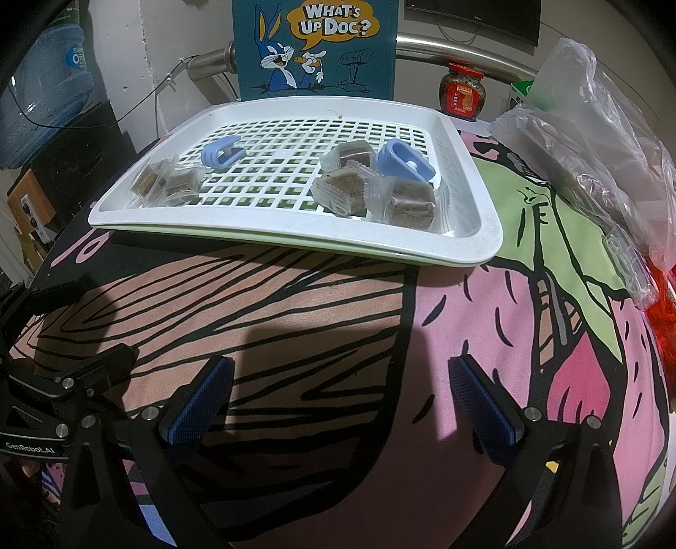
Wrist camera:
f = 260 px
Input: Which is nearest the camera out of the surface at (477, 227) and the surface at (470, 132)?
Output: The surface at (477, 227)
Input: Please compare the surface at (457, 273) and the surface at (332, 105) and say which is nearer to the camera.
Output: The surface at (457, 273)
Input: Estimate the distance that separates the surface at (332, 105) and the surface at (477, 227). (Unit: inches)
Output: 9.7 inches
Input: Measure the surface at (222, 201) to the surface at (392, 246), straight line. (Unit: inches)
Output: 5.2 inches
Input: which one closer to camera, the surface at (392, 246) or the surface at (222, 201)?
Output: The surface at (392, 246)
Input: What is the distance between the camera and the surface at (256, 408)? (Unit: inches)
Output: 4.0 inches
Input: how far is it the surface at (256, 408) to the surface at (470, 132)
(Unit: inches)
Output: 16.3 inches
